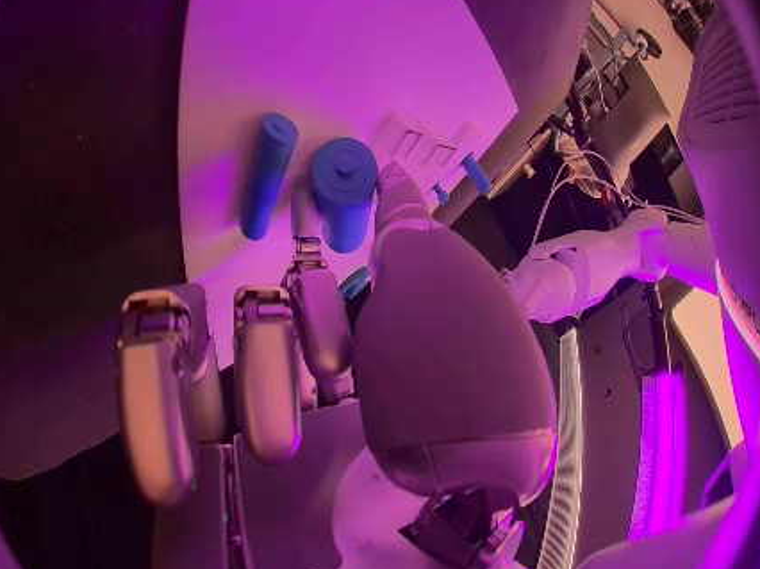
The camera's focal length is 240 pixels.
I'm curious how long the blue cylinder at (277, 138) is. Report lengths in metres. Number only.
0.049
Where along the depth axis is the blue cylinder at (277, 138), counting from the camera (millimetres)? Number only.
76
